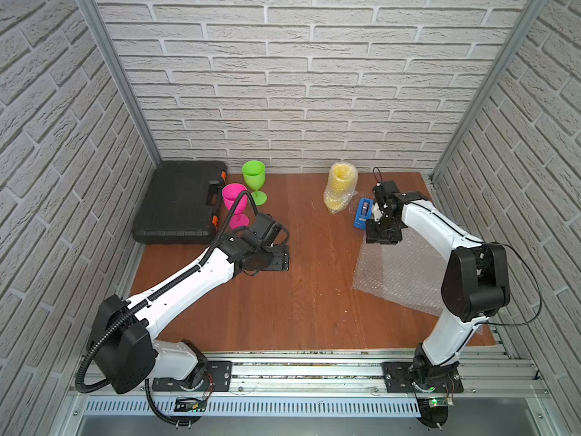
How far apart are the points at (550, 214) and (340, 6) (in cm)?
77.1
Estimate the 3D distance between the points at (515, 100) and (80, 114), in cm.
122.8
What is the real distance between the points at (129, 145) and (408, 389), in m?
1.138
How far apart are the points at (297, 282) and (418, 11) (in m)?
0.867
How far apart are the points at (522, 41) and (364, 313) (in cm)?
91.4
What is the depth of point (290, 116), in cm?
105.8
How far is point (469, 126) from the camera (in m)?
1.027
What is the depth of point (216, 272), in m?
0.516
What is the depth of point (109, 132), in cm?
88.4
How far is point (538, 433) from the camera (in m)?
0.692
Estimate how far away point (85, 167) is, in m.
0.772
